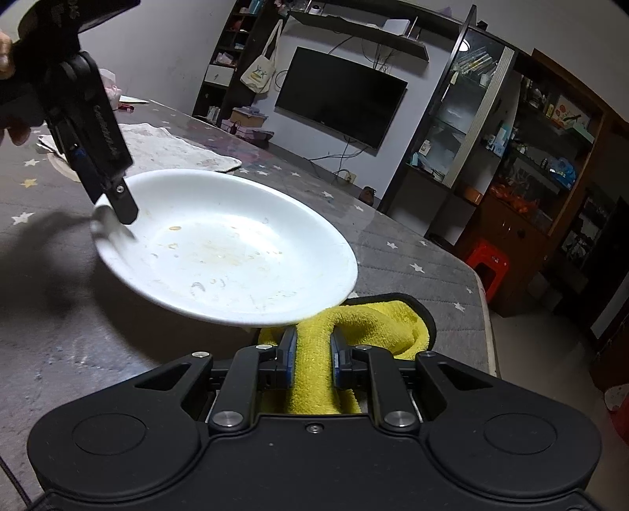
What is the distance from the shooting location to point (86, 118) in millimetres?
109

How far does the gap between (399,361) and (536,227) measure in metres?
2.478

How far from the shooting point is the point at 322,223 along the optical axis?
0.953ft

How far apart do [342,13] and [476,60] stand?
4.011ft

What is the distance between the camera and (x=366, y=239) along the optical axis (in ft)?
1.425

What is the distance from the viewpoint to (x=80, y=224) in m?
0.204

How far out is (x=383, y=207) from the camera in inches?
77.76

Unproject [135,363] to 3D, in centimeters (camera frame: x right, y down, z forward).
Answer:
(-10.2, 5.9, 13.8)

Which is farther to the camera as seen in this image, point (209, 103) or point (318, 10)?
point (209, 103)

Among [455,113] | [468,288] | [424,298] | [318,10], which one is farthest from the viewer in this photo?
[318,10]

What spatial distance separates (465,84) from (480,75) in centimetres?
13.6

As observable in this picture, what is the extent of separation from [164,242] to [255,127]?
8.418 ft

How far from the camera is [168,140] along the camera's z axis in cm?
48.5

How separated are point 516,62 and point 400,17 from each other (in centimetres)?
94.4

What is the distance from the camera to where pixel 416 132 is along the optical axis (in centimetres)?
168.4

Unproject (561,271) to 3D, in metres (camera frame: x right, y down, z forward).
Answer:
(3.232, 0.138, 2.831)

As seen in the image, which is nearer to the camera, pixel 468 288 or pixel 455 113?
pixel 468 288

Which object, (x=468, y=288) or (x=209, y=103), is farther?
(x=209, y=103)

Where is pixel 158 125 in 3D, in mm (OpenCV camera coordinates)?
(-357, -310, 555)

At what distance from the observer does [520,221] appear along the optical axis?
184.5 cm

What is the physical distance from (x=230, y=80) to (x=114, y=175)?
2614 millimetres

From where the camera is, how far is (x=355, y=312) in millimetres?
157

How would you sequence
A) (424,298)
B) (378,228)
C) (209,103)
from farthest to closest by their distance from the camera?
1. (209,103)
2. (378,228)
3. (424,298)
